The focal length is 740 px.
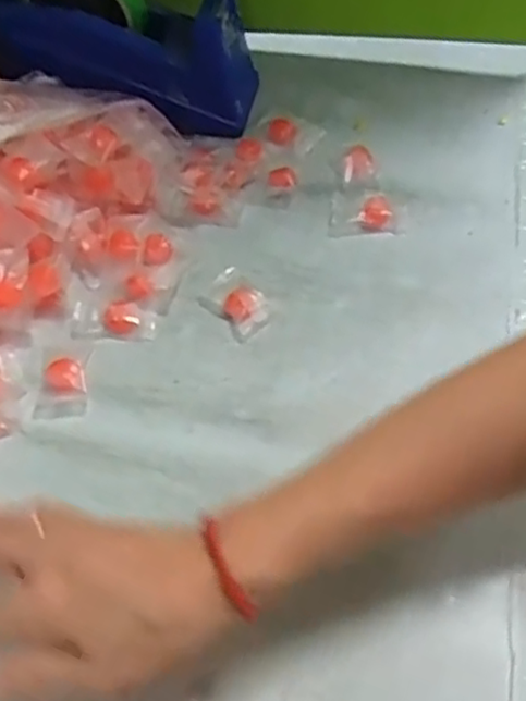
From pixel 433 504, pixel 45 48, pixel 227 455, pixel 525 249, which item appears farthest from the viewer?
pixel 45 48

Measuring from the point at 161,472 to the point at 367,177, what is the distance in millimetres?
270

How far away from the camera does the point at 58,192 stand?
1.719ft

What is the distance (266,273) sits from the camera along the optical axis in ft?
1.694

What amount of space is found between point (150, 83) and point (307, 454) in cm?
32.2

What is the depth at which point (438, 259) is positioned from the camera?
51.3cm

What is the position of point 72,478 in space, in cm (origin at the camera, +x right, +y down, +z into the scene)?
(-11.5, 7.7, 45.5)

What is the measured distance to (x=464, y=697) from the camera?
0.365 m

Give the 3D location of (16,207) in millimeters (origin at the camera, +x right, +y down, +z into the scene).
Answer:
(-165, -97, 502)

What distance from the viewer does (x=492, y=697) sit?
0.364 meters

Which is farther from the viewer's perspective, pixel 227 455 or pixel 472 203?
pixel 472 203

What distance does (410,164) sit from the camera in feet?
1.814

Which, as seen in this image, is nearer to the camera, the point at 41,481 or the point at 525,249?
the point at 41,481

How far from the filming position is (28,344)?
0.508 metres

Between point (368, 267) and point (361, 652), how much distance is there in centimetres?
25.4

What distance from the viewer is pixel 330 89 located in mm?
639

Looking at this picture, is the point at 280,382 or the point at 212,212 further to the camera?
the point at 212,212

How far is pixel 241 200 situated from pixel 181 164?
5.4cm

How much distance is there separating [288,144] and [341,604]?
0.356 meters

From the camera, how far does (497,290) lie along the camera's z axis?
489 millimetres

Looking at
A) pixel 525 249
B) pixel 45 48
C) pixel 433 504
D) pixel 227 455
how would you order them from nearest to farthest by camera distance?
1. pixel 433 504
2. pixel 227 455
3. pixel 525 249
4. pixel 45 48

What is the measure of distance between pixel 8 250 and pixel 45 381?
0.303ft

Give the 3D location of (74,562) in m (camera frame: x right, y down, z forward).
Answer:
(-0.084, 0.094, 0.337)
